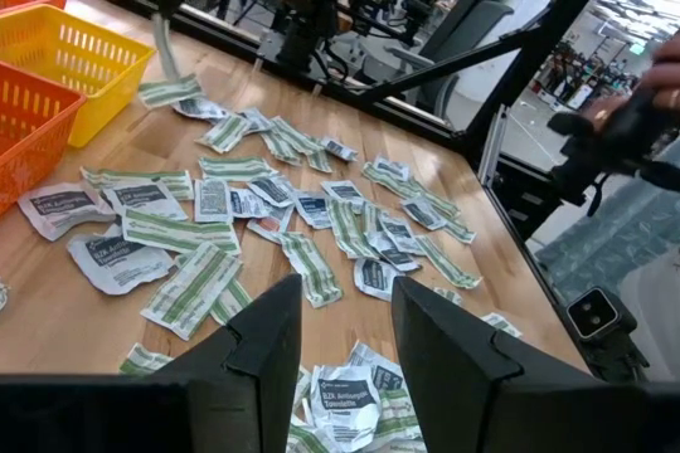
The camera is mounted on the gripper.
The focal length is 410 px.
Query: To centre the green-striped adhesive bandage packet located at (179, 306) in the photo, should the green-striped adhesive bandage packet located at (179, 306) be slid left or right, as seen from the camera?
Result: right
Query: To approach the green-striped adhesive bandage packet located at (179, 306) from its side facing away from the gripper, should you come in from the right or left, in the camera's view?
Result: left
